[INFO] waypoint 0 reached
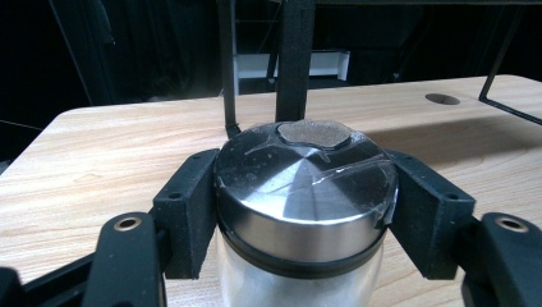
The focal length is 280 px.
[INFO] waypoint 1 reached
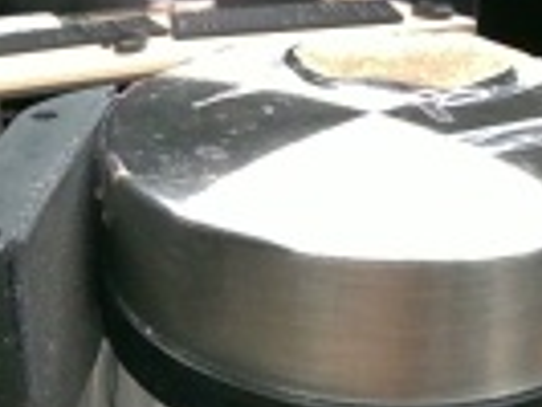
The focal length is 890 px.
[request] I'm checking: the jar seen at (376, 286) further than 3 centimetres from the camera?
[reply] yes
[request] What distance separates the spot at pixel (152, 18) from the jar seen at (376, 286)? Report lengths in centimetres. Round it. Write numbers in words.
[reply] one hundred ninety-six centimetres
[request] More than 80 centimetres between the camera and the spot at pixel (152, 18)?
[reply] yes
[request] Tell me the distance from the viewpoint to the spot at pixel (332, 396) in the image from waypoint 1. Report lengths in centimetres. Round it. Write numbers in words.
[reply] seven centimetres
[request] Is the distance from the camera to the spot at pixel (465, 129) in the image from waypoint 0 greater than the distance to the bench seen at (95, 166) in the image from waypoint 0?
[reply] yes
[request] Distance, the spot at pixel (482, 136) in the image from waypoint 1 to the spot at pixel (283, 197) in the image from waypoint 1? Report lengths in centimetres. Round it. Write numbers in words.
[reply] two centimetres
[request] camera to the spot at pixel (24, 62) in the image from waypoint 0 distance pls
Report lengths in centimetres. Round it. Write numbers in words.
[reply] ninety-one centimetres
